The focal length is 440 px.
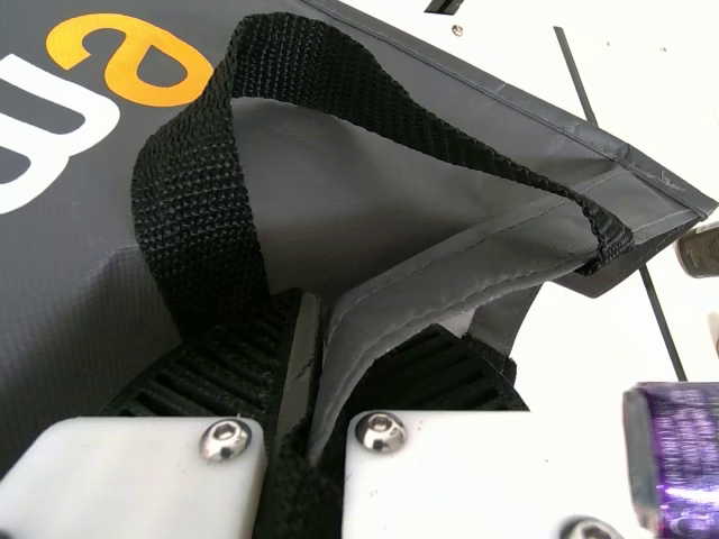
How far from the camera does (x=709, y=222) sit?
57.8 cm

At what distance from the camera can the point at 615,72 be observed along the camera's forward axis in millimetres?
563

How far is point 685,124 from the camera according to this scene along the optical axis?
2.002 ft

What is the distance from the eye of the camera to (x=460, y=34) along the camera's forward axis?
452 mm

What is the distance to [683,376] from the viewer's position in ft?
1.583

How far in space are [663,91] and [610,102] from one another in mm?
134

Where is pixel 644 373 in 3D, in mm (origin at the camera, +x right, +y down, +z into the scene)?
(300, 117, 456)

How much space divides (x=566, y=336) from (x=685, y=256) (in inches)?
9.59

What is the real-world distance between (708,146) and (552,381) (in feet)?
1.570

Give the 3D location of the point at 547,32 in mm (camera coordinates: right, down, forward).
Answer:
(225, -275, 518)

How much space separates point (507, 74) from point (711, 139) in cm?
38.6

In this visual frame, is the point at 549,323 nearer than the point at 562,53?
Yes

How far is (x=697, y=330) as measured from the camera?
514 mm

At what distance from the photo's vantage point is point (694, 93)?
641 millimetres

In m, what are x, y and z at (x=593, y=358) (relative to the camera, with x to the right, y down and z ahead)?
(0.231, 0.095, 0.430)

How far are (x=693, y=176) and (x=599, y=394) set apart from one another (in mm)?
367

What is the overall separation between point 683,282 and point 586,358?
208 millimetres

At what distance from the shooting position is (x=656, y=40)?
2.060 ft

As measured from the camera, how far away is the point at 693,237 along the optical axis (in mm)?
537
